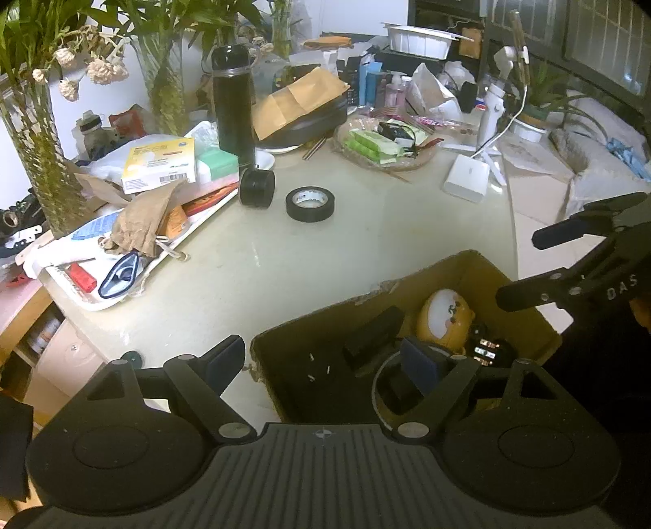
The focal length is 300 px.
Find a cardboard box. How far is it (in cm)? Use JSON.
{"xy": [480, 264], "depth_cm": 27.6}
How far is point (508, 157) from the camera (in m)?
1.084
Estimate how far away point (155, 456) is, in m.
0.047
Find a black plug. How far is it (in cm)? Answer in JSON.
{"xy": [486, 350], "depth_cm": 25.0}
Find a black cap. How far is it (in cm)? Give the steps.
Pixel: (257, 188)
Endpoints: (253, 207), (260, 168)
Size in pixels = sqrt((260 - 253)^2 + (207 - 168)^2) = 40 px
Physical size: about 5.9 cm
Distance from the camera = focal length * physical size / size in pixels = 300 * 5.9 / 40 = 44.2 cm
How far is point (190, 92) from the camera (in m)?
0.877
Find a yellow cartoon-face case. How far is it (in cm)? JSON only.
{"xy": [445, 317], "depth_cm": 25.9}
